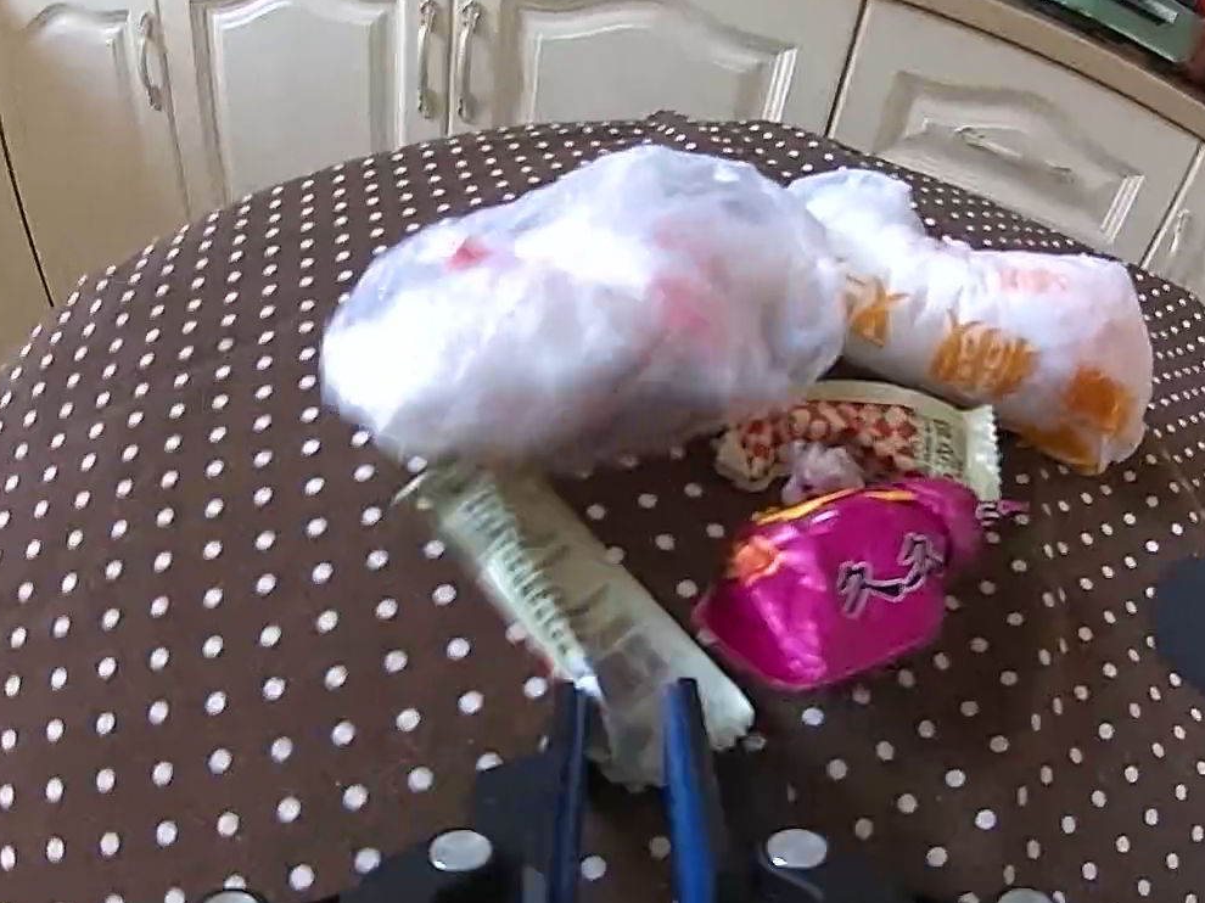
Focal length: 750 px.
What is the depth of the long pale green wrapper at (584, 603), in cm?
13.8
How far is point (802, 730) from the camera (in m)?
0.133
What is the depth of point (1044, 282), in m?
0.165
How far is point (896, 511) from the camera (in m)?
0.128
